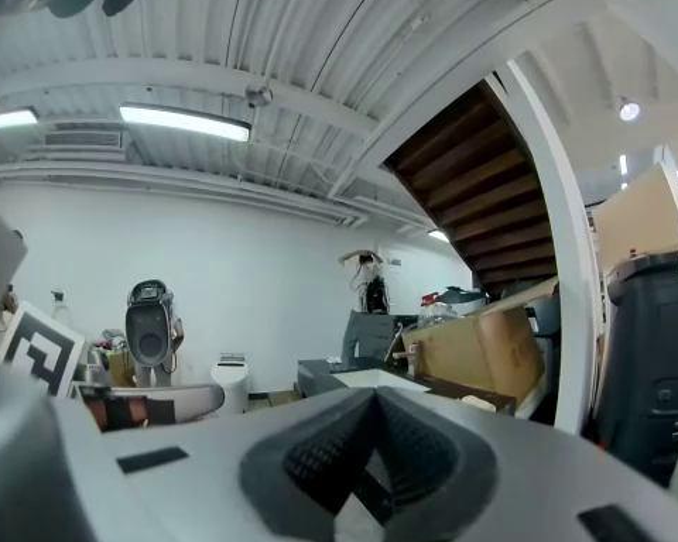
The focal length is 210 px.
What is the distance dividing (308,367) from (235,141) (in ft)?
8.151

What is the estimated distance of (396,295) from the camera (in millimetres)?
3670

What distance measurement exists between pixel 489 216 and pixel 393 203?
139.4cm

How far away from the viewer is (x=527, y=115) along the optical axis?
69.9 cm

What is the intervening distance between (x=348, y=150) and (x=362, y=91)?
76.0 cm

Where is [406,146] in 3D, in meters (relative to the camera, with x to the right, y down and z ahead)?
(0.664, -1.324, 1.988)

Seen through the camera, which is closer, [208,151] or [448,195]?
[448,195]

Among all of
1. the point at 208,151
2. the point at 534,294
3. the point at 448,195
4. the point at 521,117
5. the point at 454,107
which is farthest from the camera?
the point at 208,151

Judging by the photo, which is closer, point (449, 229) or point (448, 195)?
point (448, 195)

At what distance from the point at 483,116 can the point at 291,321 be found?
3.096m

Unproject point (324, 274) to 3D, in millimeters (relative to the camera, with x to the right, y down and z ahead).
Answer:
(-224, 52, 3202)

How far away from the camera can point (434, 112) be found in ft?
4.436

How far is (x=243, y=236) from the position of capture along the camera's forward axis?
2.825 metres

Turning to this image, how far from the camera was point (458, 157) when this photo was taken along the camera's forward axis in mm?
1659

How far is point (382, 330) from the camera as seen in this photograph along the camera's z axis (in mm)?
1514

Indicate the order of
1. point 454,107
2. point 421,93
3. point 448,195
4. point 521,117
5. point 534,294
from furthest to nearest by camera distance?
1. point 448,195
2. point 454,107
3. point 421,93
4. point 521,117
5. point 534,294

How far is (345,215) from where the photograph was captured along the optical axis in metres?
3.096

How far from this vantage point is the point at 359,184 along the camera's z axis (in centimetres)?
271.7

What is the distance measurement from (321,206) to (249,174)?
109.0 centimetres

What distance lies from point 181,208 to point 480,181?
11.562ft

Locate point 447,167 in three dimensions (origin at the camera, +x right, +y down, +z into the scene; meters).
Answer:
(1.017, -1.031, 1.795)

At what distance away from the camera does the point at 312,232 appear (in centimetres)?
324.4
